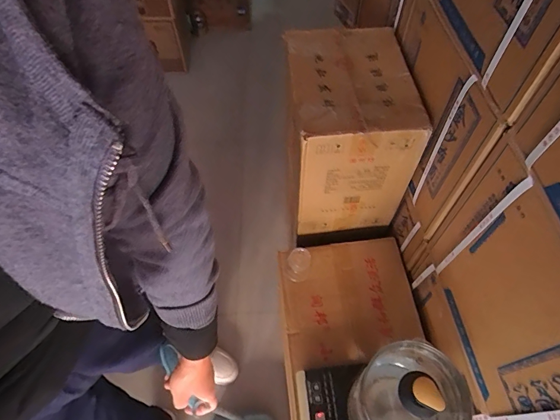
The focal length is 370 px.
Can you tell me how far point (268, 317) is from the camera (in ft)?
4.151

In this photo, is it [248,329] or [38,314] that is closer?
[38,314]

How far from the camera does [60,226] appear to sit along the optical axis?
0.197m

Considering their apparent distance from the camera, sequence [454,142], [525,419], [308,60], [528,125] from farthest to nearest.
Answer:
[308,60] → [454,142] → [525,419] → [528,125]

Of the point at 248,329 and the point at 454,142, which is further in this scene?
the point at 248,329

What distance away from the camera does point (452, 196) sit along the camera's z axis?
23.41 inches

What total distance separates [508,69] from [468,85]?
100mm

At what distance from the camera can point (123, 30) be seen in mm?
187

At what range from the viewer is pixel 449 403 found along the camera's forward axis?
0.545 meters

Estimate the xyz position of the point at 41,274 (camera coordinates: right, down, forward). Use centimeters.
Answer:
(-13.3, 3.6, 21.5)

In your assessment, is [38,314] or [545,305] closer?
[38,314]

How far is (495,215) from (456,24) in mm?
289

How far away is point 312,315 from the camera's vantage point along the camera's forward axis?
2.545ft

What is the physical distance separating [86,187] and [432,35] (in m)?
0.628

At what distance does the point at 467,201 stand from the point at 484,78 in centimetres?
18.1

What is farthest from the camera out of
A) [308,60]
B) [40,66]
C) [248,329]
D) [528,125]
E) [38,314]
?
[248,329]

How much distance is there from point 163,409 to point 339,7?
4.324ft

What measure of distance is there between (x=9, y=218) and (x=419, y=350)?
55.1 centimetres

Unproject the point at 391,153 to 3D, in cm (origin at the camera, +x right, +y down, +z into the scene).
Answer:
(20.3, -10.1, 65.0)

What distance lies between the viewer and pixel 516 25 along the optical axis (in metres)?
0.406

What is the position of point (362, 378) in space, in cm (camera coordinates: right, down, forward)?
(13.4, 27.0, 57.8)

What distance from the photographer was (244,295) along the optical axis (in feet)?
4.370

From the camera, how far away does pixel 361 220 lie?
33.47 inches
